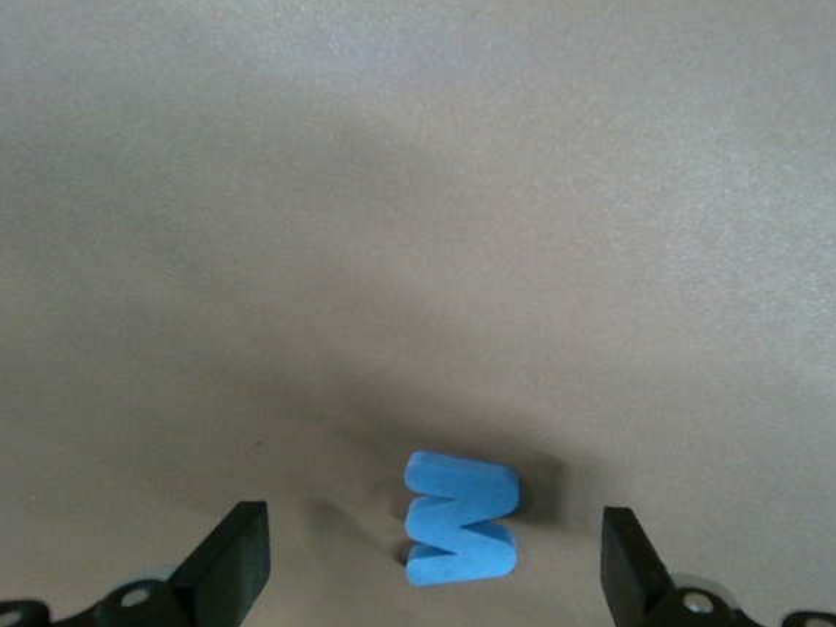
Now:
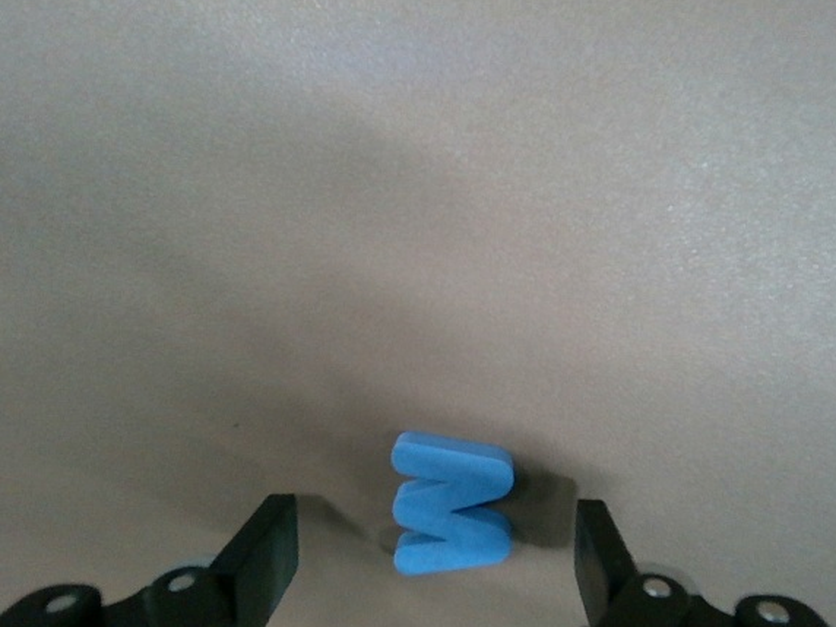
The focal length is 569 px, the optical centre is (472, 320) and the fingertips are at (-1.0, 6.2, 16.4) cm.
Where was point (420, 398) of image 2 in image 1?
[425, 397]
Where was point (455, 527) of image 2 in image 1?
[464, 541]
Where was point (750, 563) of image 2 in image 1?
[757, 558]
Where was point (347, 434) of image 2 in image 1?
[350, 435]
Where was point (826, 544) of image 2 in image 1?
[832, 542]
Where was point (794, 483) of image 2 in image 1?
[798, 482]
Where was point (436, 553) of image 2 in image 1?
[445, 565]
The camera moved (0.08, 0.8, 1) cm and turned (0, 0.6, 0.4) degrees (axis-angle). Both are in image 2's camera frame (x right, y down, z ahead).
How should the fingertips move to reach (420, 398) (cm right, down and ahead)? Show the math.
Match in image 1: (425, 397)
Lens distortion: small
Corrected for the turn = (425, 397) rotated by (0, -0.6, -0.4) degrees = (420, 397)
Shift in y = 397 - 398 = -1 px, too small to triangulate
Estimated depth ≈ 14.7 cm
Right of the camera = (x - centre x) · depth / focal length = (420 - 472) · 14.7 / 569 = -1.3 cm
Down from the camera = (y - centre y) · depth / focal length = (398 - 320) · 14.7 / 569 = 2.0 cm
From the fingertips = (right, down, depth) - fingertips = (-1.3, 2.0, 14.7) - (-1.0, 6.2, 16.4) = (-0.3, -4.2, -1.7) cm
Between the fingers? no
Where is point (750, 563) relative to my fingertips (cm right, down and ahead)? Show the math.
Match in image 1: (757, 558)
Lens distortion: too large to triangulate
Estimated depth ≈ 15.6 cm
Right of the camera = (x - centre x) · depth / focal length = (750 - 472) · 15.6 / 569 = 7.6 cm
Down from the camera = (y - centre y) · depth / focal length = (563 - 320) · 15.6 / 569 = 6.7 cm
From the fingertips = (right, down, depth) - fingertips = (7.6, 6.7, 15.6) - (-1.0, 6.2, 16.4) = (8.6, 0.5, -0.8) cm
Between the fingers? no
